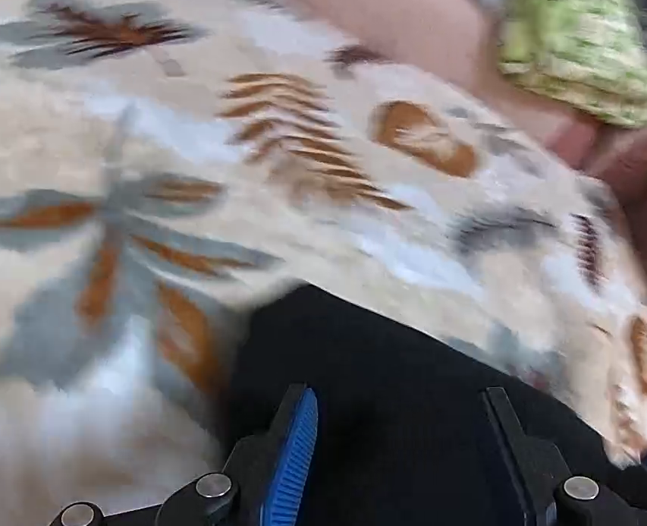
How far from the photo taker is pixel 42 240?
172 millimetres

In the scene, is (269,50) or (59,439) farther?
(269,50)

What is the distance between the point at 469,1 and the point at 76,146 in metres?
0.562

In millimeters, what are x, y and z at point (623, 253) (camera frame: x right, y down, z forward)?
(463, -21, 620)

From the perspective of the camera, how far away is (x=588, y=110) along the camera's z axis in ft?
2.052

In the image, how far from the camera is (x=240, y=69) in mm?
340

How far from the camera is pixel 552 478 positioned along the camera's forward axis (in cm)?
7.5

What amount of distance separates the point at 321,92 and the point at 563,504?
380mm

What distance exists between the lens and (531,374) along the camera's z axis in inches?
12.14

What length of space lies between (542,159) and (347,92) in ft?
1.224

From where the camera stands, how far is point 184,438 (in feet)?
0.526

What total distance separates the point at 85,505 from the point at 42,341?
97 mm

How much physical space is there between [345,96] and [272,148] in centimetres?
14.4

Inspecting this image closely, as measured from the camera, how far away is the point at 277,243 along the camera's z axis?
25.3 centimetres

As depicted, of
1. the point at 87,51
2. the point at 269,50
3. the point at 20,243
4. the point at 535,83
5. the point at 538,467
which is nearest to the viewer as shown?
the point at 538,467

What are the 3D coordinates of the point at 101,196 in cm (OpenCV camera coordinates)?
(-10.4, -3.1, 19.9)

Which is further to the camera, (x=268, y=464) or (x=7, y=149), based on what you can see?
(x=7, y=149)

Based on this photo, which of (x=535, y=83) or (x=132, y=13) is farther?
(x=535, y=83)

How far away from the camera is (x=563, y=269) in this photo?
0.396 m

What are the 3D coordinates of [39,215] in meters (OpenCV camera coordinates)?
(-0.125, -0.022, 0.177)

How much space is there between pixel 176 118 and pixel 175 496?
0.231 metres

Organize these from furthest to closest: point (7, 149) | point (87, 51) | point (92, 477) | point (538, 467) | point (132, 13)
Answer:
point (132, 13) > point (87, 51) > point (7, 149) > point (92, 477) > point (538, 467)

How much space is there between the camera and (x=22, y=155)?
0.188m
